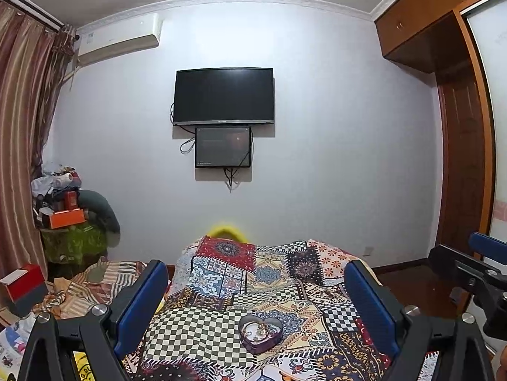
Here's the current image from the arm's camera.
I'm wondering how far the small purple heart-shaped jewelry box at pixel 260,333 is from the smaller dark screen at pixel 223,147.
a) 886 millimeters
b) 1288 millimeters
b
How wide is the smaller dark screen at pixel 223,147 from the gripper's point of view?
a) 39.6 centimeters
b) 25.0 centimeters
a
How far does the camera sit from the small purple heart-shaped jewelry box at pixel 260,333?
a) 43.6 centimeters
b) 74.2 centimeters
a
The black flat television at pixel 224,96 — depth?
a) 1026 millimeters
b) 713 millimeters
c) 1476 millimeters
c
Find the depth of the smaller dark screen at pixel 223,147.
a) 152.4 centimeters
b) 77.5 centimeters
a
